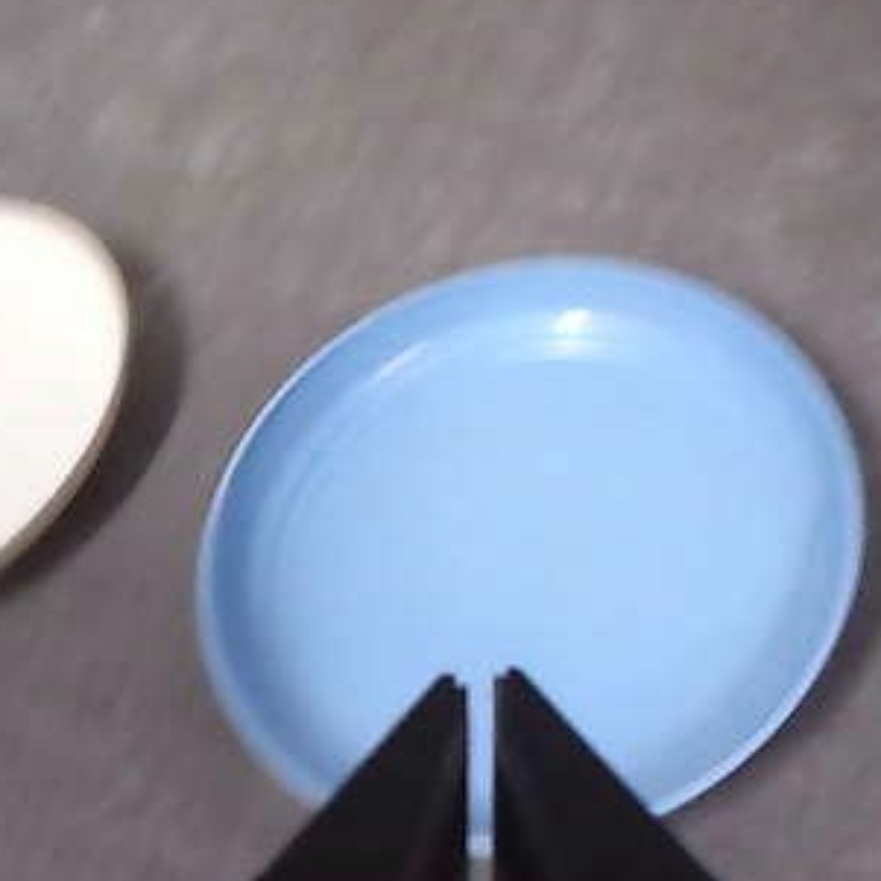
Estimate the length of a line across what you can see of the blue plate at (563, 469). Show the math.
Actual size ≈ 19.9 cm
Edges: (200, 622), (857, 476)
Apparent size = √((857 − 200)² + (622 − 476)²) = 673 px
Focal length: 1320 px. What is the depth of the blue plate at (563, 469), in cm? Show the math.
Distance = focal length × actual size ÷ apparent size = 1320 × 19.9 ÷ 673 = 39.0 cm
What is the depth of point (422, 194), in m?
0.517
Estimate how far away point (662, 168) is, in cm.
49.4
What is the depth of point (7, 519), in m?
0.462
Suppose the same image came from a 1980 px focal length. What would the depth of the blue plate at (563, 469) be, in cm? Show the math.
Distance = focal length × actual size ÷ apparent size = 1980 × 19.9 ÷ 673 = 58.5 cm
